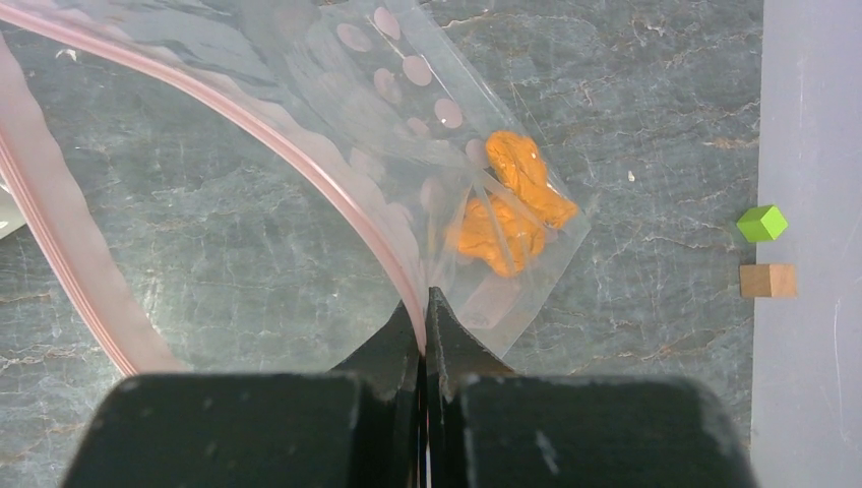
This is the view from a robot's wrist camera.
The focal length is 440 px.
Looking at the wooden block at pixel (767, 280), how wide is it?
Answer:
~2.9 cm
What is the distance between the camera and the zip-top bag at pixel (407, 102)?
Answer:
~33.7 cm
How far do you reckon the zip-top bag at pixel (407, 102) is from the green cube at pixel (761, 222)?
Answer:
~33.8 cm
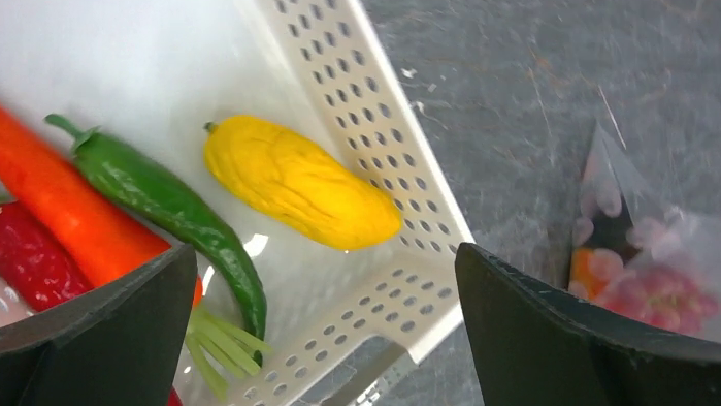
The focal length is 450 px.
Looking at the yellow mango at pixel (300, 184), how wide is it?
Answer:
~4.6 cm
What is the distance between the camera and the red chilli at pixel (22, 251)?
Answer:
~20.3 cm
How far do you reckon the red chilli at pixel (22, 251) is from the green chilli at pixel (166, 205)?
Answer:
~6.6 cm
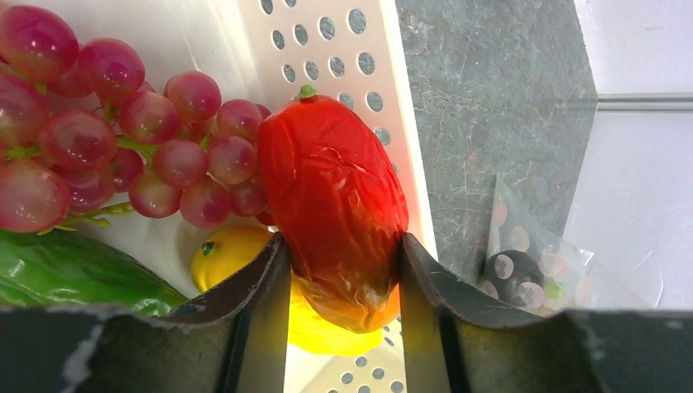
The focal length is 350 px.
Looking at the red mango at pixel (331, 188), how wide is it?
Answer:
~4.6 cm
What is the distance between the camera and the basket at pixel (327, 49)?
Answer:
~14.1 cm
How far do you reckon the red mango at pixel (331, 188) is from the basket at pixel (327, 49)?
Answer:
~6.4 cm
